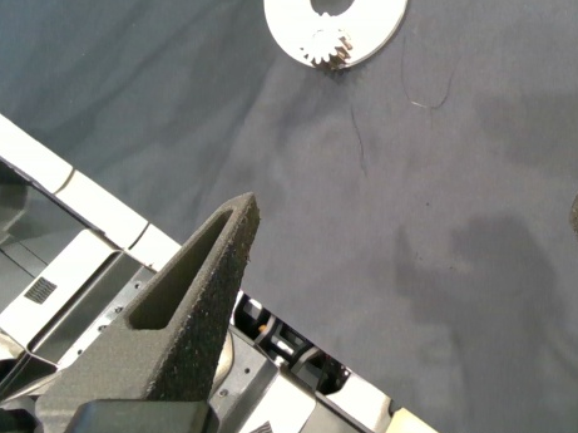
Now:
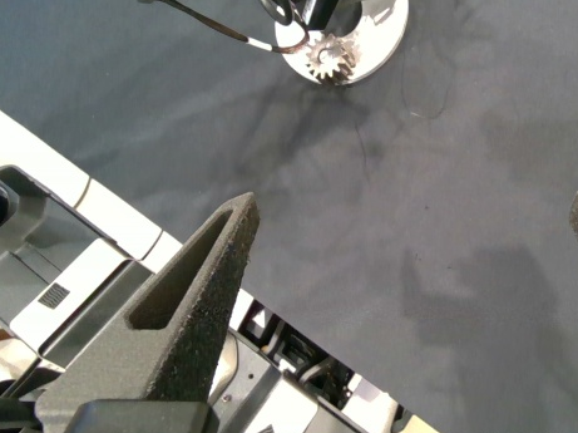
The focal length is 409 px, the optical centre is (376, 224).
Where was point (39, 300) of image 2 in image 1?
[25, 295]
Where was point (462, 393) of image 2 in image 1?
[462, 395]
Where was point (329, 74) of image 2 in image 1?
[325, 59]
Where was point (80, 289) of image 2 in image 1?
[68, 283]
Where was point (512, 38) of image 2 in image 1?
[522, 20]
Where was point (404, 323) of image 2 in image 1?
[403, 323]
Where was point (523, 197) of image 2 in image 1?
[530, 195]
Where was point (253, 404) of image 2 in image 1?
[250, 400]
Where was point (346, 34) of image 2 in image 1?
[342, 13]
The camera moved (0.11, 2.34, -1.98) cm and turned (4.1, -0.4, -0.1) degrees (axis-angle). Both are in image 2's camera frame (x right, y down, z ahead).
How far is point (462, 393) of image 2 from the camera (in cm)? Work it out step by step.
In image 1: (462, 395)
Lens distortion: small
Without the rotation = (462, 395) rotated by (-4.1, 0.4, 0.1) degrees = (468, 431)
Parallax in y = 431 - 393 = 38 px
Pixels from centre = 431 - 224 = 207 px
Depth = (focal length * move down - pixels from centre * move ahead) / parallax = (409 * 2.34 - 207 * (-1.98)) / 38 = (957.06 - (-409.86)) / 38 = 1366.92 / 38 = 36.0 cm
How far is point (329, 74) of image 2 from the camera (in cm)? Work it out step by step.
In image 1: (325, 59)
Lens distortion: small
Without the rotation = (325, 59) rotated by (-4.1, 0.4, 0.1) degrees = (329, 92)
Parallax in y = 92 - 74 = 18 px
Pixels from centre = 92 - 224 = -132 px
Depth = (focal length * move down - pixels from centre * move ahead) / parallax = (409 * 2.34 - (-132) * (-1.98)) / 18 = (957.06 - 261.36) / 18 = 695.7 / 18 = 38.7 cm
